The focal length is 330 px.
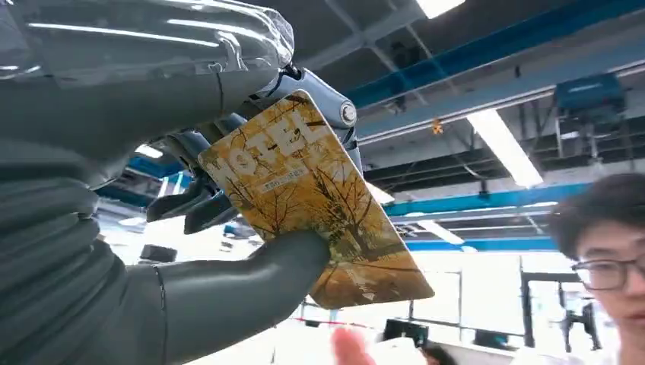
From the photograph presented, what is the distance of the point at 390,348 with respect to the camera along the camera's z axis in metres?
1.963
